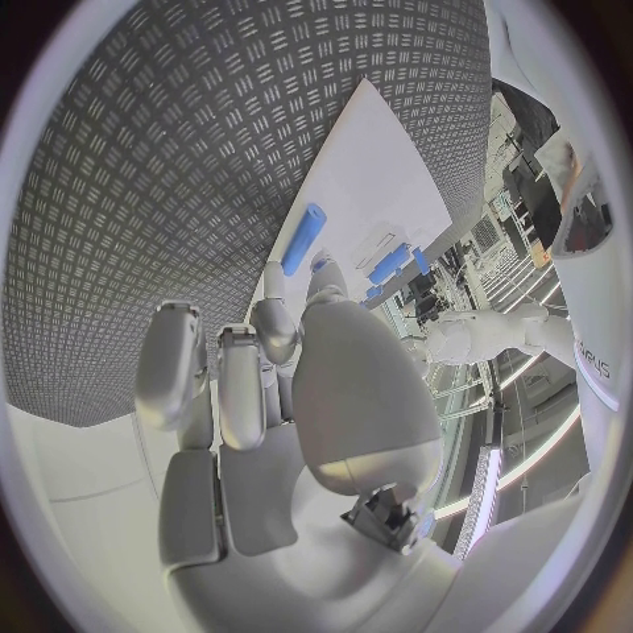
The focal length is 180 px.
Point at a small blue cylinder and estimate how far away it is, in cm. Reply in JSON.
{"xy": [303, 240], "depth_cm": 12.2}
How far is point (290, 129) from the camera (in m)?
0.072
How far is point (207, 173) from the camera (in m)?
0.070
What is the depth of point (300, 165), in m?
0.092
